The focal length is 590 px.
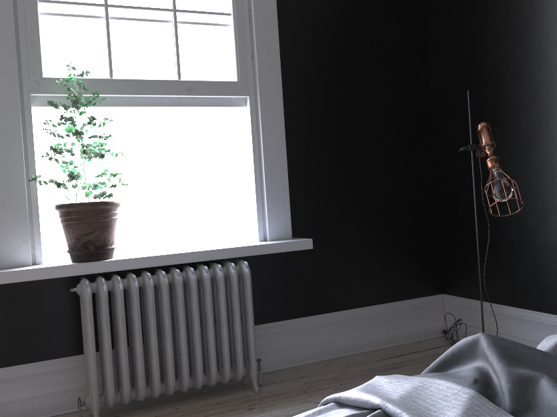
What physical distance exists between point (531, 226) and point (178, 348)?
8.00 feet

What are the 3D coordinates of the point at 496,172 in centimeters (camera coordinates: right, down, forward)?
(117, -19, 316)

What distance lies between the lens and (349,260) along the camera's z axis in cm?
444

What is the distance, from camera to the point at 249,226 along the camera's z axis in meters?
4.38

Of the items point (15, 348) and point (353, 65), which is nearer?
point (15, 348)

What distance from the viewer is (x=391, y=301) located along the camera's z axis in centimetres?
460

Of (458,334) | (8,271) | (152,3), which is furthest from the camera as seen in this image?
(458,334)

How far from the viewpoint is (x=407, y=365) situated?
4046 millimetres

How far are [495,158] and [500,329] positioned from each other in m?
1.62

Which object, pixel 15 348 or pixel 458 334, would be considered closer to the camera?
pixel 15 348

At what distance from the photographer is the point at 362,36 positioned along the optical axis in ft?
14.8

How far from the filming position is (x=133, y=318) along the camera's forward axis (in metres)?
3.41

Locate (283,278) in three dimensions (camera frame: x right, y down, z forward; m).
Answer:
(0.03, 0.50, 4.21)

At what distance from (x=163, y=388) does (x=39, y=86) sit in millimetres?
1921

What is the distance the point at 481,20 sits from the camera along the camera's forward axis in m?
4.21

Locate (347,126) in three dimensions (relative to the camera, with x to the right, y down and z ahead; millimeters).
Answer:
(522, -620, 4439)

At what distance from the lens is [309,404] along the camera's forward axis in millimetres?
3427

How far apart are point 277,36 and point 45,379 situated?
104 inches

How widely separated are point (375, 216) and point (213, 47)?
1.75 metres

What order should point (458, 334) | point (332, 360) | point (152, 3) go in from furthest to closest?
point (458, 334), point (332, 360), point (152, 3)

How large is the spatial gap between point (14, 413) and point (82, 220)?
1198mm

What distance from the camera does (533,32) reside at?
3812 mm

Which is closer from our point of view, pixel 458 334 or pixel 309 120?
pixel 309 120
